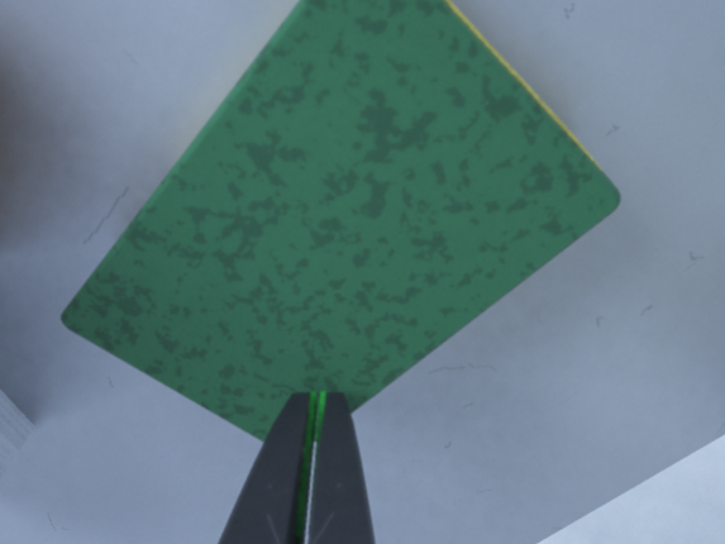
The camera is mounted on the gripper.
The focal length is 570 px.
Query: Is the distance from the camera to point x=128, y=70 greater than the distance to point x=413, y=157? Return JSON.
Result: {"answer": true}
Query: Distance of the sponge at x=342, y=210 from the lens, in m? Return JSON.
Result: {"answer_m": 0.090}
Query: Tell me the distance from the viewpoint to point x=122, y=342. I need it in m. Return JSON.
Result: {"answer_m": 0.107}
